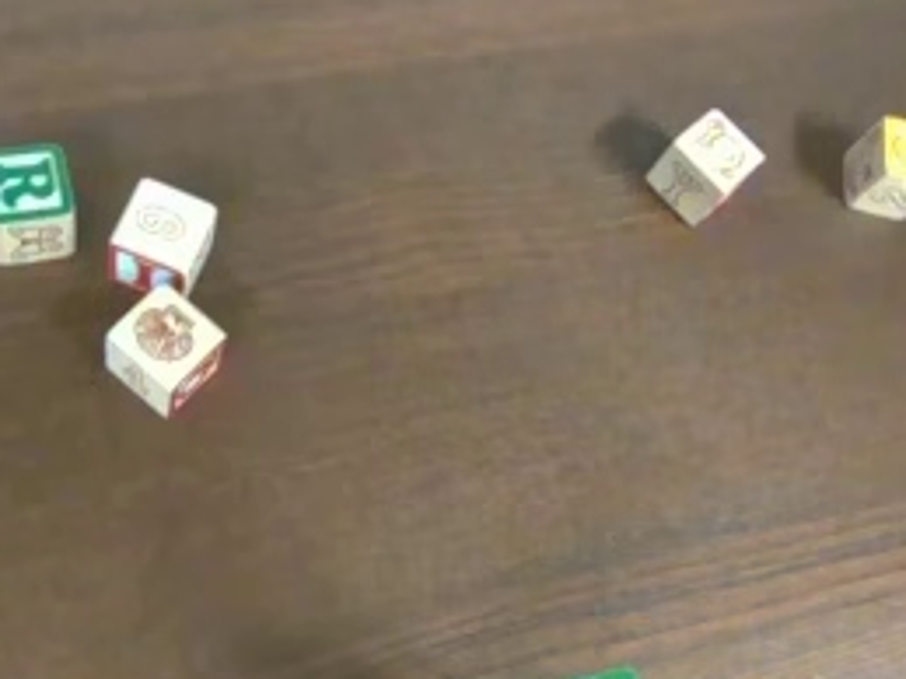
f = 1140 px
Suppose a half-photo thumbnail must include the yellow cube at (897, 162). Which half, left or right, should it show?
A) left
B) right
Answer:
B)
If you number the objects in this photo along a horizontal line so that the yellow cube at (897, 162) gets a larger number than the pale block at (166, 341), do you start counting from the right or left?
A) right
B) left
Answer:
B)
For someone facing the lens head-on, which arm, left or right, would have to reach across their body to touch the pale block at (166, 341)?
A) right
B) left
Answer:
B)
